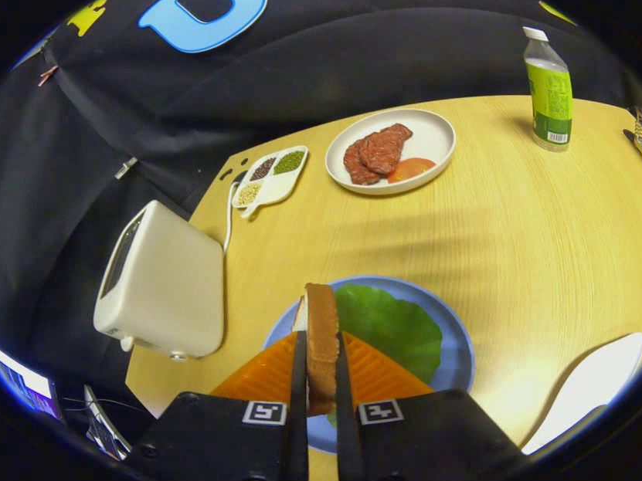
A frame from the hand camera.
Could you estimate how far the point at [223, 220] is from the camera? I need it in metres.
Around 0.476 m

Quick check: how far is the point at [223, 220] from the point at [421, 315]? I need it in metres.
Around 0.413 m

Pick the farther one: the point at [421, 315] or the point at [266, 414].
The point at [421, 315]

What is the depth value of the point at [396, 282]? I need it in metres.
Around 0.213 m

